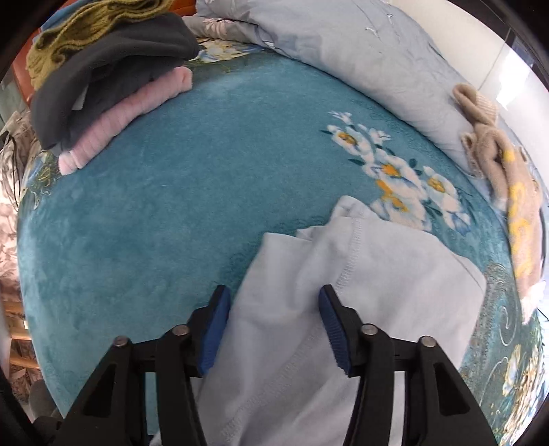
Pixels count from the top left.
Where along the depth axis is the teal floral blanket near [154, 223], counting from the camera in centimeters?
About 16.6 centimetres.
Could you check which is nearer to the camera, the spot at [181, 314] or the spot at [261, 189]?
The spot at [181, 314].
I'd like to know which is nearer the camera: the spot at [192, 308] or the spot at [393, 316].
The spot at [393, 316].
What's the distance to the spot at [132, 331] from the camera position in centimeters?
About 12.8 centimetres.
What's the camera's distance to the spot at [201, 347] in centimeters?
About 6.7 centimetres.
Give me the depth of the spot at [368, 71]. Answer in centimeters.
About 24.3 centimetres.
